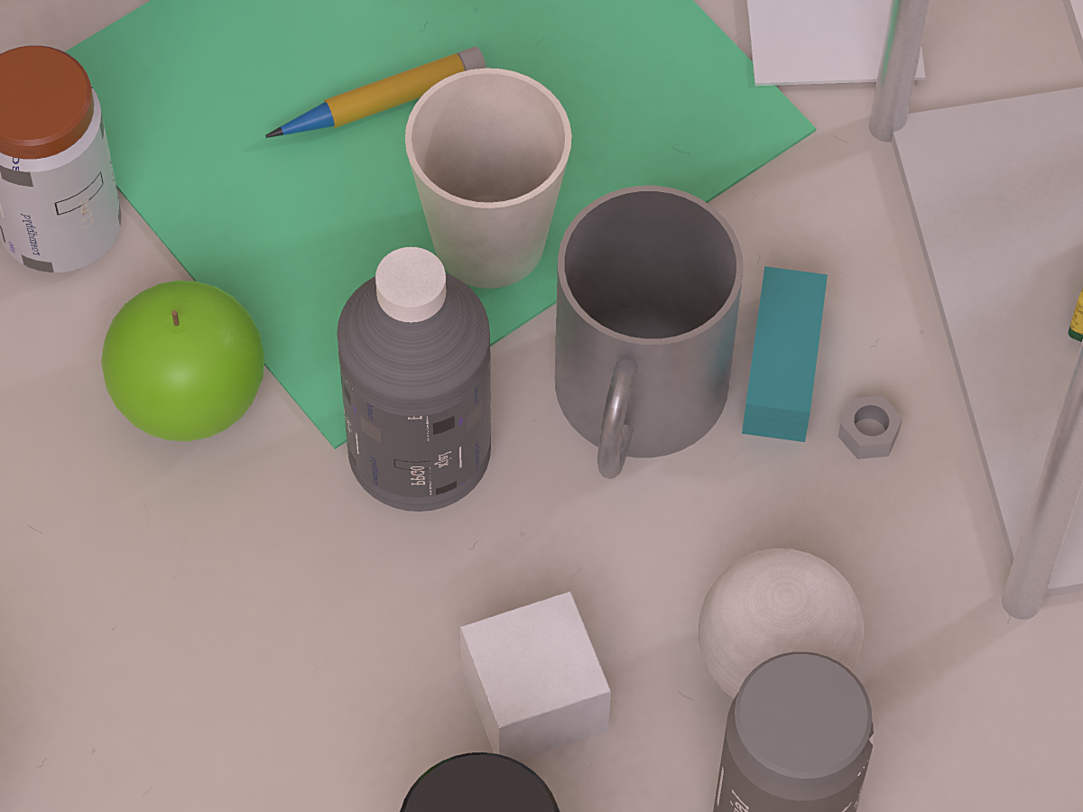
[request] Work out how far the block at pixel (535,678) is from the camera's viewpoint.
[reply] Approximately 1.4 m.
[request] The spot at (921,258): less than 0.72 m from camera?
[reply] No.
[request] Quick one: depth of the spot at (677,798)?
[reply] Approximately 1.5 m.
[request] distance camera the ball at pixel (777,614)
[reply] Approximately 1.4 m.
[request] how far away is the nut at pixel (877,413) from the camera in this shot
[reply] Approximately 1.5 m.
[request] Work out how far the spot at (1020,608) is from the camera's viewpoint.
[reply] Approximately 1.5 m.
